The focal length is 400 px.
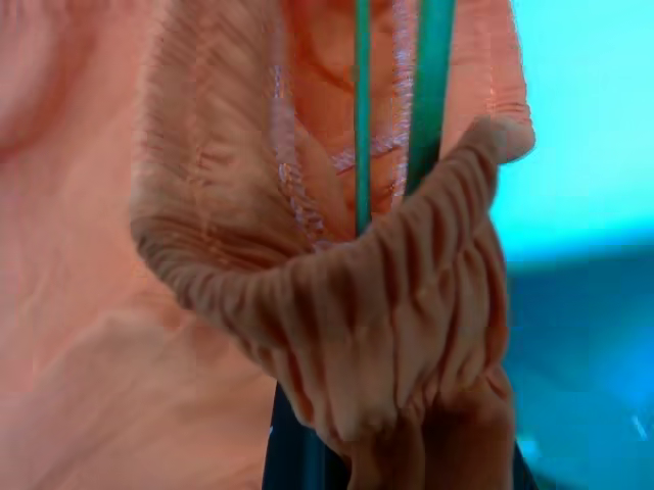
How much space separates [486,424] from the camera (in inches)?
2.50

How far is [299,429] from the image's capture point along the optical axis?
7.1 centimetres

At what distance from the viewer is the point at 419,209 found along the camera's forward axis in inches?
3.04

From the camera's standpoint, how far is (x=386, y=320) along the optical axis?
2.94 inches

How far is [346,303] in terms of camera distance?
74 mm

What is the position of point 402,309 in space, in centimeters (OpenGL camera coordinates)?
(1.5, -1.2, -7.5)

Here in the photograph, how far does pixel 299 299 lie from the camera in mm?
74

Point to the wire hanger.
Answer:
(360,111)

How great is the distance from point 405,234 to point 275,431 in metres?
0.04

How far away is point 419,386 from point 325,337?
0.02 metres

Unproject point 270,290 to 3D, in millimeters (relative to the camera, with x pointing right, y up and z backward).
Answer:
(-10, -9, -76)

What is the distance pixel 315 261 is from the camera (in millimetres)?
75

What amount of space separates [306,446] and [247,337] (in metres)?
0.02

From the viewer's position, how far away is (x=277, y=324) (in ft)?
0.25
